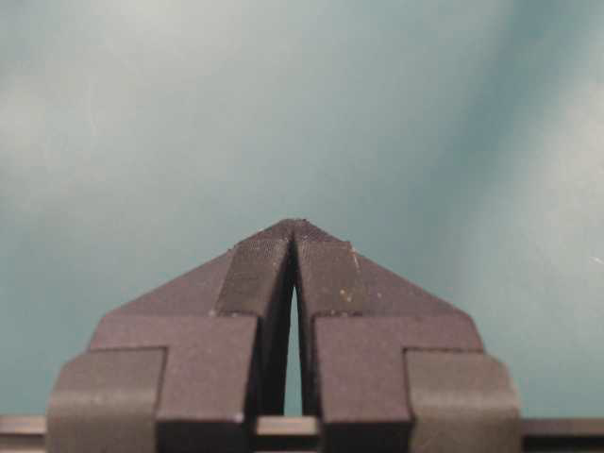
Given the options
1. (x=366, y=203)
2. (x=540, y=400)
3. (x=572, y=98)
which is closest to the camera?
(x=540, y=400)

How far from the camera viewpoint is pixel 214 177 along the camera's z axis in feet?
0.790

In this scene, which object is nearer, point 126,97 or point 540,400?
point 540,400

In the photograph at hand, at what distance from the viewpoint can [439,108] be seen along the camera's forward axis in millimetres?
277

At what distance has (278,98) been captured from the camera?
0.271 m

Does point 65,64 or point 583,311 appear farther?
point 65,64

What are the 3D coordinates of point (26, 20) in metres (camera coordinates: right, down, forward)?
(-0.124, -0.098, 0.280)

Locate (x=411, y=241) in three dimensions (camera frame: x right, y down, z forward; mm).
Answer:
(43, 3, 233)

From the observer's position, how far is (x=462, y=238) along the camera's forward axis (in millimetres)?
237

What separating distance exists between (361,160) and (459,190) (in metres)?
0.041

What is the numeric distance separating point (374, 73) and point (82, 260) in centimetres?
15.7

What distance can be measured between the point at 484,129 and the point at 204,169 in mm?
125

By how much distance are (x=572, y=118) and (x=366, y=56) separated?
0.326 feet

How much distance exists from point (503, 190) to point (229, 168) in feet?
0.370

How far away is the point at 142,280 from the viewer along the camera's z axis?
210 millimetres

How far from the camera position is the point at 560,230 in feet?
0.800

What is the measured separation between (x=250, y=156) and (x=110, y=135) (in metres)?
0.057

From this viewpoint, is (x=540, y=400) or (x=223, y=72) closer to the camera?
(x=540, y=400)

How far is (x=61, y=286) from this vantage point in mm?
206

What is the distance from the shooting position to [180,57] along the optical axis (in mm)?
279

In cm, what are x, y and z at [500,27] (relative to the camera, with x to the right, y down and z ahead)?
(10.3, -10.5, 31.2)

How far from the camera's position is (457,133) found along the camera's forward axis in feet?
0.884

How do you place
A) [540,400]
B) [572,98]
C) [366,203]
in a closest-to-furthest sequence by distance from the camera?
[540,400]
[366,203]
[572,98]
